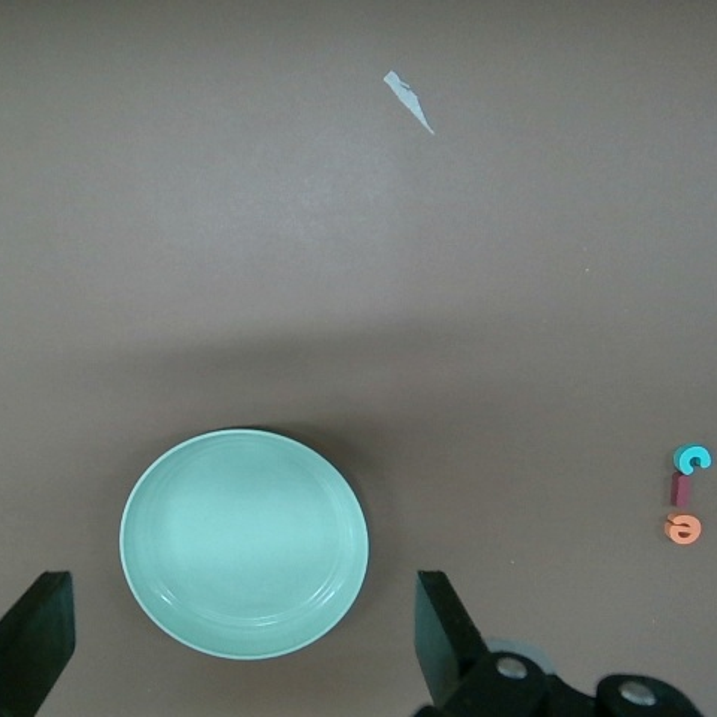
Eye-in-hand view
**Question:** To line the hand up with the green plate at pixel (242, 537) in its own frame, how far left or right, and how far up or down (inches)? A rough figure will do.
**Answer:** 1 in left; 4 in down

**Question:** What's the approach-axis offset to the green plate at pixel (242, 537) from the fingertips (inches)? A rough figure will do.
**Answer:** 12 in

